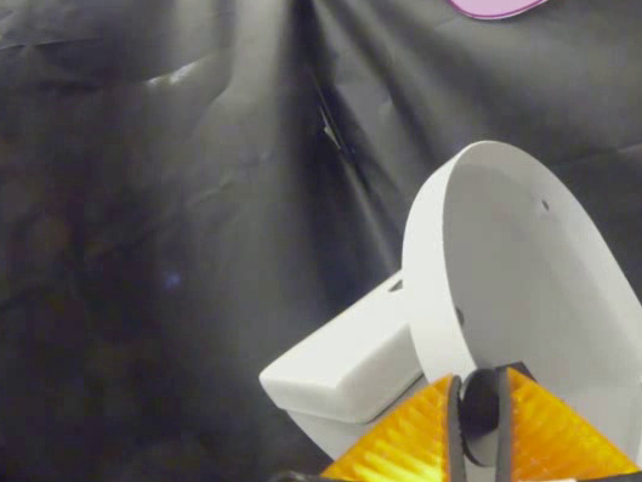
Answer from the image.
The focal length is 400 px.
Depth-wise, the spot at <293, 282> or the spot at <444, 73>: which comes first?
The spot at <293, 282>.
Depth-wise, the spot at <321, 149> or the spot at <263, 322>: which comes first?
The spot at <263, 322>.
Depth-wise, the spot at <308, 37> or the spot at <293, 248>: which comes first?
The spot at <293, 248>.
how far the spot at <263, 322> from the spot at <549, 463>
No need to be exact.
51cm.
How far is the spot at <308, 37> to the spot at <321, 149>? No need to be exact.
29cm.
